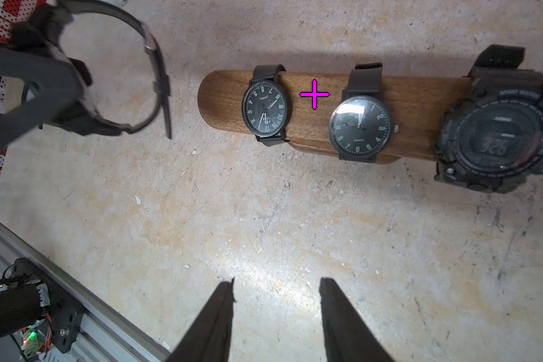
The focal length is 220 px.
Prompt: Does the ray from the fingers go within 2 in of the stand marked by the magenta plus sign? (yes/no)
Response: no

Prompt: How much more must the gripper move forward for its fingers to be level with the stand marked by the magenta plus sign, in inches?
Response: 4.3 in

